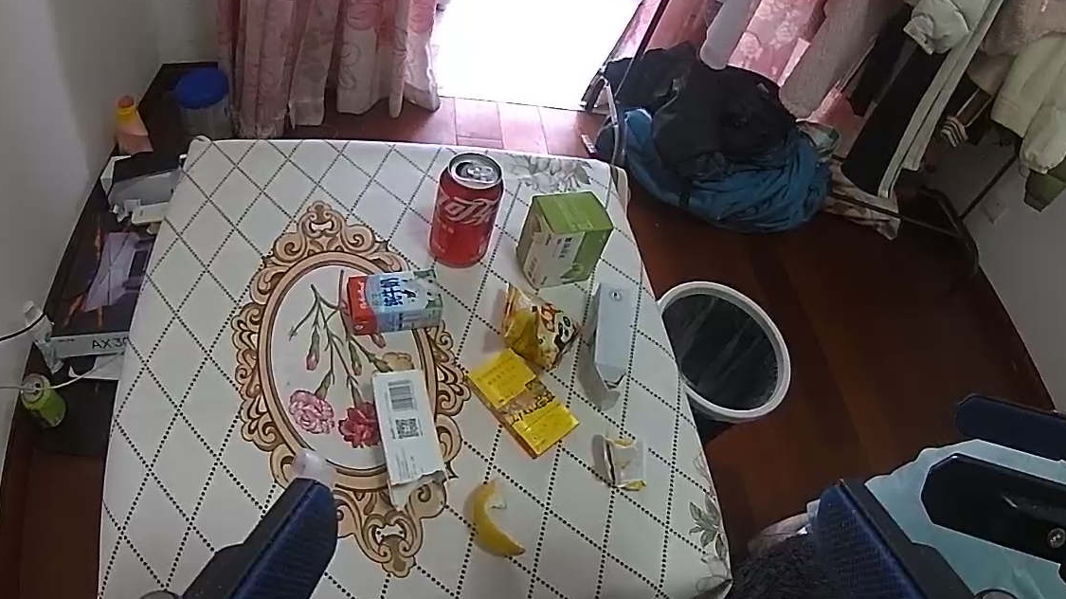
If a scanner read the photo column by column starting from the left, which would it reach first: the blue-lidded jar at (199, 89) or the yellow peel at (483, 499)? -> The blue-lidded jar
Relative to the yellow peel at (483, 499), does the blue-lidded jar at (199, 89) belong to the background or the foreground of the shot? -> The background
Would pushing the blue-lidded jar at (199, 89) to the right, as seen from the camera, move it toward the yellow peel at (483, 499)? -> Yes
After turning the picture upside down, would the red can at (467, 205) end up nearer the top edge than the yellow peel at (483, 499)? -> No
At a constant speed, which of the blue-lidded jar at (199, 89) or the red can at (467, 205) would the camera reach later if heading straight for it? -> The blue-lidded jar
